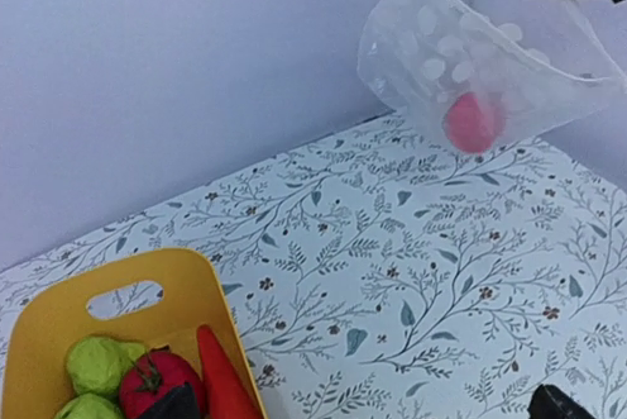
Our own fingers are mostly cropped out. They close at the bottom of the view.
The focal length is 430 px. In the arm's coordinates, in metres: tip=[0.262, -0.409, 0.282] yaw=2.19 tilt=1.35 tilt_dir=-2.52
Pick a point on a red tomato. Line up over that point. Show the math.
Red tomato: at (159, 371)
Where the gripper would land: below the image
Gap right in the image ≈ -0.173 m
Gap up in the image ≈ 0.114 m
Image right, in the arm's axes = (cos(yaw), sin(yaw)) = (cos(2.19), sin(2.19)) = (-0.580, 0.814)
Image up, in the arm's axes = (-sin(yaw), cos(yaw)) = (-0.814, -0.580)
Move = gap right · image right + gap up · image up = -0.173 · (-0.580, 0.814) + 0.114 · (-0.814, -0.580) = (0.008, -0.207) m
Target = tip + move = (0.262, -0.409) + (0.008, -0.207) = (0.270, -0.616) m
Length of the move = √(0.008² + (-0.207)²) = 0.207 m
Lined up before moving (within 0.02 m)? 0.207 ≥ 0.02, so no
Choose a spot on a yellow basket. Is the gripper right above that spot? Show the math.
Yellow basket: at (56, 320)
Where the gripper would land: below the image
Gap right in the image ≈ -0.293 m
Gap up in the image ≈ 0.142 m
Image right, in the arm's axes = (cos(yaw), sin(yaw)) = (cos(2.19), sin(2.19)) = (-0.580, 0.814)
Image up, in the arm's axes = (-sin(yaw), cos(yaw)) = (-0.814, -0.580)
Move = gap right · image right + gap up · image up = -0.293 · (-0.580, 0.814) + 0.142 · (-0.814, -0.580) = (0.054, -0.321) m
Target = tip + move = (0.262, -0.409) + (0.054, -0.321) = (0.316, -0.730) m
Length of the move = √(0.054² + (-0.321)²) = 0.326 m
Lined up (within 0.02 m)? 0.326 ≥ 0.02, so no
